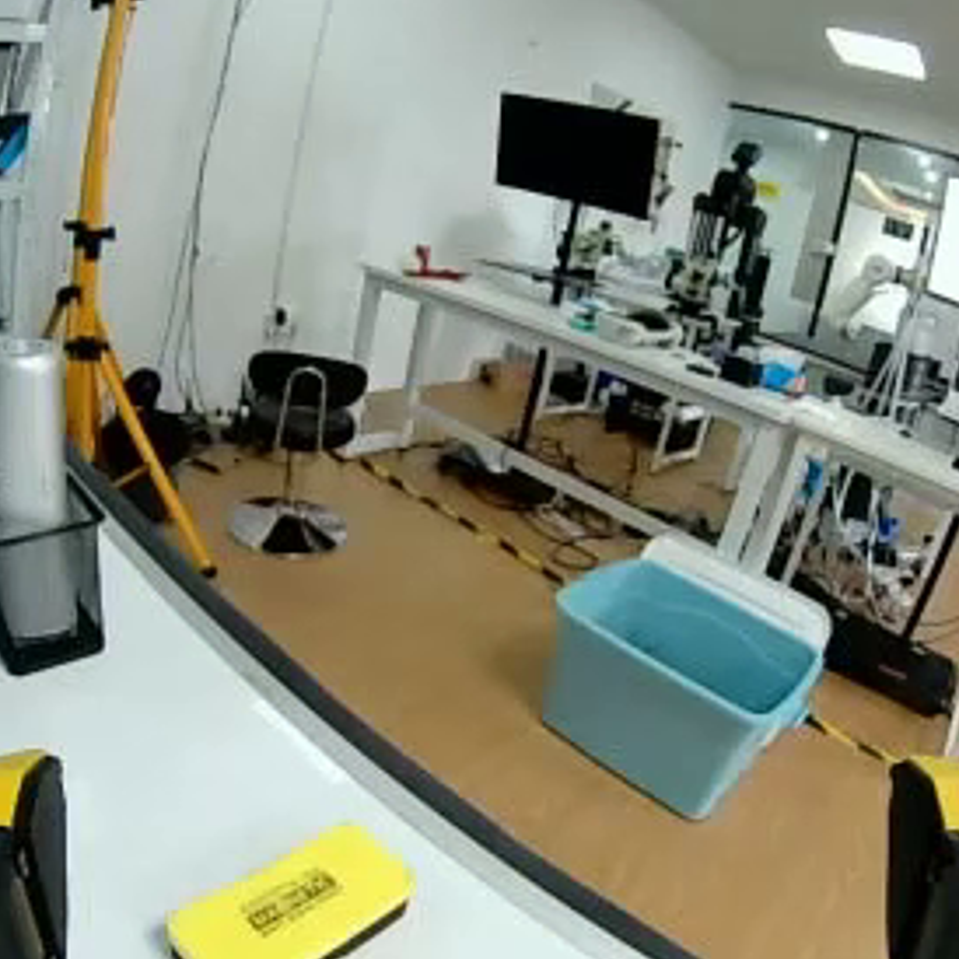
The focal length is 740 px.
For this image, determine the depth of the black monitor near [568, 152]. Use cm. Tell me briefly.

Roughly 239.6 cm from the viewpoint.

